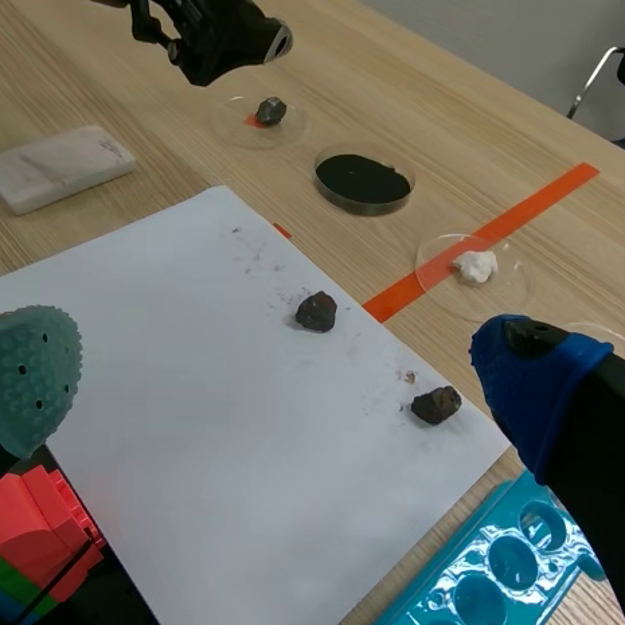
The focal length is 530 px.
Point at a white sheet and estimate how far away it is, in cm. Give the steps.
Location: (198, 390)
Edge pixels: (94, 518), (327, 278)
Size in pixels = sqrt((327 - 94)^2 + (518 - 278)^2) = 334 px
True size: about 21.4 cm
Distance from the camera = focal length * true size / size in pixels = 530 * 21.4 / 334 = 34.0 cm
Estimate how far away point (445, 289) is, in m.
0.40
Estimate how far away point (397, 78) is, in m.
0.59
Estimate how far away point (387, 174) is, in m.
0.47
